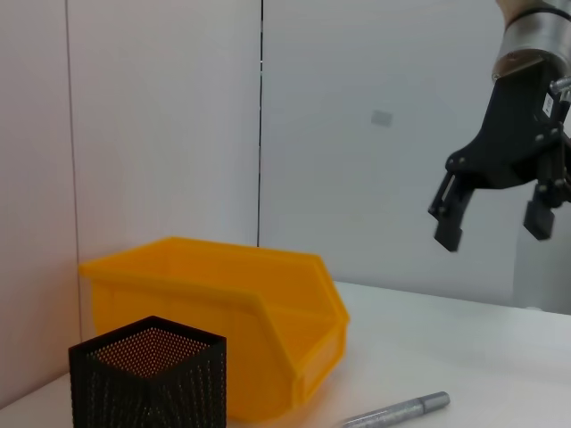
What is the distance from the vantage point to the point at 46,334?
53.2 centimetres

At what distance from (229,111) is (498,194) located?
407 millimetres

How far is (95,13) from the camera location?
0.546 m

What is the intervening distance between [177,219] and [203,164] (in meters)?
0.093

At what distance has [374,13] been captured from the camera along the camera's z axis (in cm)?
80.6

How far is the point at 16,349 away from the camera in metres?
0.500

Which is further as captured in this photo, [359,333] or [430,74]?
[430,74]

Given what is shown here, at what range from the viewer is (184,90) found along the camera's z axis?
696mm

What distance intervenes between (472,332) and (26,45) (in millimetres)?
578

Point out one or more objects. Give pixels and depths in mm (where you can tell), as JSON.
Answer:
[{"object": "pen holder", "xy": [147, 375]}, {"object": "art knife", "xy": [393, 411], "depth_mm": 464}, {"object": "trash can", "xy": [223, 356], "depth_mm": 357}]

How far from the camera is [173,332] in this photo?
387mm

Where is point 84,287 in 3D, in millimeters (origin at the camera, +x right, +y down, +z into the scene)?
(-204, 75, 575)

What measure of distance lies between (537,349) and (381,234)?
289mm

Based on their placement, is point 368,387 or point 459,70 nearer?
point 368,387

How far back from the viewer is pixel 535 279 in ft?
7.962

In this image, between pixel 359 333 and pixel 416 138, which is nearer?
pixel 359 333

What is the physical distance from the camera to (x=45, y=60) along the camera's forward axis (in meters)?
0.497

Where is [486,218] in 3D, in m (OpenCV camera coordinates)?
(0.301, 0.002, 0.793)
